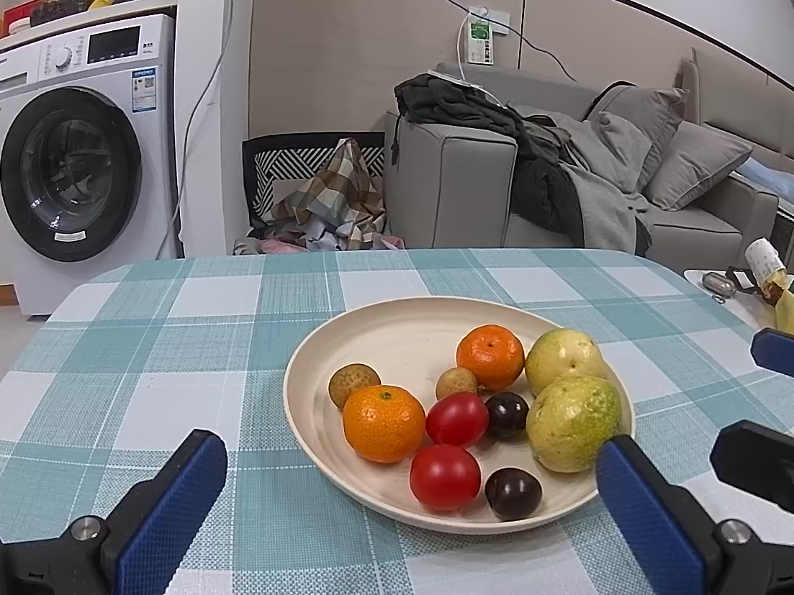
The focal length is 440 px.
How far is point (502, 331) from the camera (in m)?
0.265
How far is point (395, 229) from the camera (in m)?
1.425
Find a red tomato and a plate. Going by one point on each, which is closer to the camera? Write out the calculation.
Red tomato: pixel (443, 473), depth ≈ 17.8 cm
Plate: pixel (407, 337), depth ≈ 31.0 cm
Compare the depths: 17.8 < 31.0
Answer: red tomato
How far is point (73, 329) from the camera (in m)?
0.291
